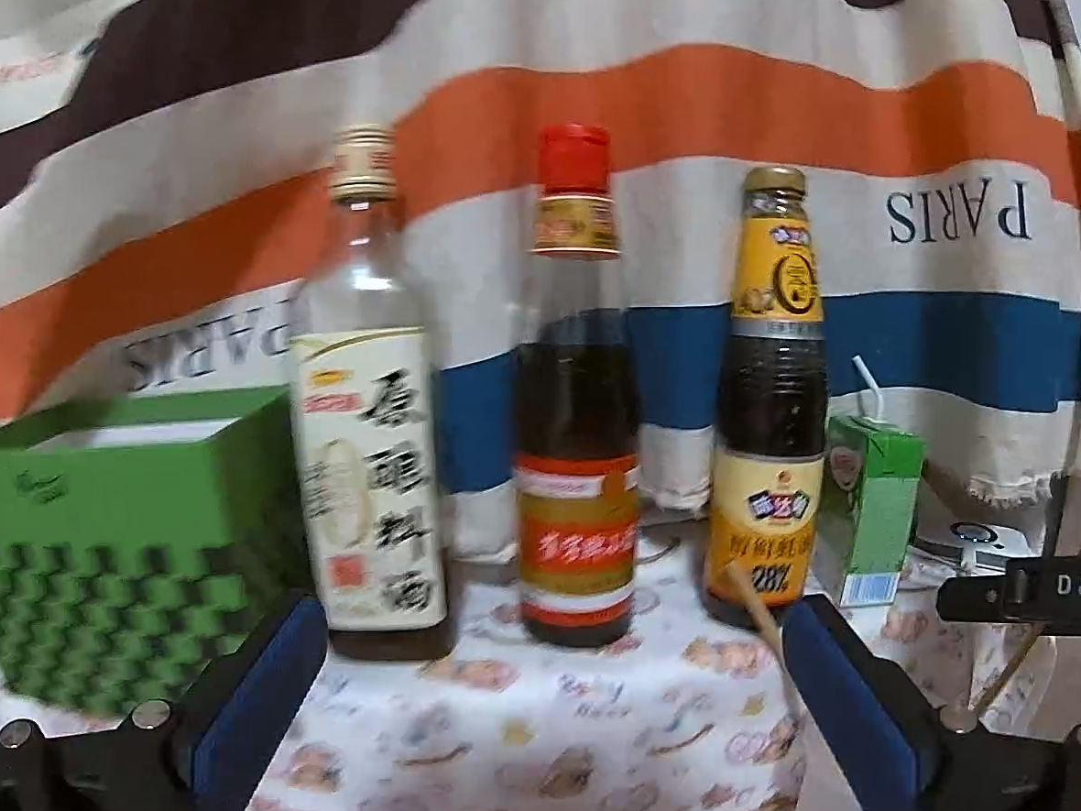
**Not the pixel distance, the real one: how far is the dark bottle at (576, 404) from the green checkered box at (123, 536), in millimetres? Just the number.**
203

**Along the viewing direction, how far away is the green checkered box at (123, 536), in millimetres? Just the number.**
167

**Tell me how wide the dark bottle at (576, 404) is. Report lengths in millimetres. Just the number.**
56

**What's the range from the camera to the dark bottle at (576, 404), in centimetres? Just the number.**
25.5

